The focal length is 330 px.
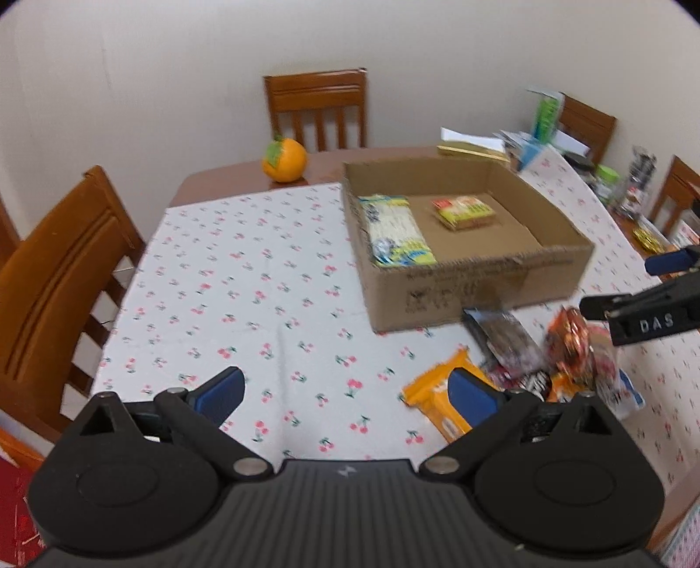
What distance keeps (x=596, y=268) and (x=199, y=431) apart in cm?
49.6

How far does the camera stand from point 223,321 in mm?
319

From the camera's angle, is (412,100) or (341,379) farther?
(412,100)

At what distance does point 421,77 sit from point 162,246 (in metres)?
1.22

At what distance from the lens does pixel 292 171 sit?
52.5 cm

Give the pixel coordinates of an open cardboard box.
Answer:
(476,288)

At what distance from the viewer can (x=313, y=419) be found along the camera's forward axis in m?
0.24

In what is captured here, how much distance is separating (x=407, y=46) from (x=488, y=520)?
1429 mm

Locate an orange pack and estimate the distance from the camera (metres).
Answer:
(437, 400), 0.224 metres

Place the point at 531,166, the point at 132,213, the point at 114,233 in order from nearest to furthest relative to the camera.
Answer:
the point at 114,233, the point at 531,166, the point at 132,213

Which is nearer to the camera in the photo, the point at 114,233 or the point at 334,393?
the point at 334,393

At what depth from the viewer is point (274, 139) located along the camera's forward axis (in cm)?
112.9

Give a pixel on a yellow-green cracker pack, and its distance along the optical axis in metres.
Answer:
[462,212], 0.397 metres

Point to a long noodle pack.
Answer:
[396,230]

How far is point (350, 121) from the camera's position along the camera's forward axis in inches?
45.89

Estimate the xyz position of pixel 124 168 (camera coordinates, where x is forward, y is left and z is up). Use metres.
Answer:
(1.122, 0.988, 0.556)

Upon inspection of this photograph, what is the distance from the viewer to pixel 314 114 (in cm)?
112.5

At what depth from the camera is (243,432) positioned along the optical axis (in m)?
0.23

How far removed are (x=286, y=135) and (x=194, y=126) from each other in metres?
0.39

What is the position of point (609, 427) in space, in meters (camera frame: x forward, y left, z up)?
(0.064, -0.074, -0.038)

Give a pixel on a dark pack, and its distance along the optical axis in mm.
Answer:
(502, 338), 259 mm

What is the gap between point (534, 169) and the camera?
0.54m
